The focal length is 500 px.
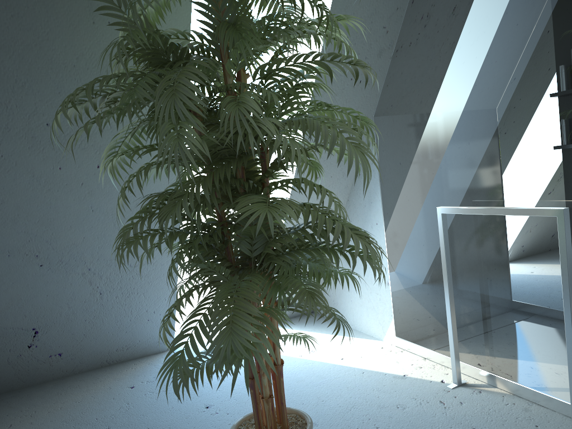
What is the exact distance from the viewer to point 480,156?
220 centimetres

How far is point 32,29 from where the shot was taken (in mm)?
1838

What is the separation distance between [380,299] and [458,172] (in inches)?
40.9

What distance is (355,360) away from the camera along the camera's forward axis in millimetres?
2818

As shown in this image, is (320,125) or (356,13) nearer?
(320,125)

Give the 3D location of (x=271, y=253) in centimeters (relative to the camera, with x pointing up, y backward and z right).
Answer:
(-11, -140, -4)

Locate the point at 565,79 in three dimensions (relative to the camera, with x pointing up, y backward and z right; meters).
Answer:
(0.49, -1.81, 1.02)

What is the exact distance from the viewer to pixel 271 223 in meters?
1.17

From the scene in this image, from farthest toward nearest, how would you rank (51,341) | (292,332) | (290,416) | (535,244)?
(292,332)
(51,341)
(535,244)
(290,416)

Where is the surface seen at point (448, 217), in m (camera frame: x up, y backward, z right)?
(-0.02, -2.43, 0.80)

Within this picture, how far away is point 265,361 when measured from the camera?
159 centimetres

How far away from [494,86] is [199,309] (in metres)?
1.52

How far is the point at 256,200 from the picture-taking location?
1230mm

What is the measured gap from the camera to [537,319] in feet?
6.75

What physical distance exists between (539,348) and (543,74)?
1.11 metres

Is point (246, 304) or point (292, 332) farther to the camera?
point (292, 332)

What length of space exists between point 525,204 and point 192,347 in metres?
1.46

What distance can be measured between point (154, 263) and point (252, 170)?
142cm

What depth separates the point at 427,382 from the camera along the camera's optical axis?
8.00 feet

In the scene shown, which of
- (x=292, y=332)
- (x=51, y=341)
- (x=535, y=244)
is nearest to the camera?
(x=535, y=244)

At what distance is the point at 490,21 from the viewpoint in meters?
2.05

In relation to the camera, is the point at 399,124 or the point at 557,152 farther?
the point at 399,124

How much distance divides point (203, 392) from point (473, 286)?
149cm
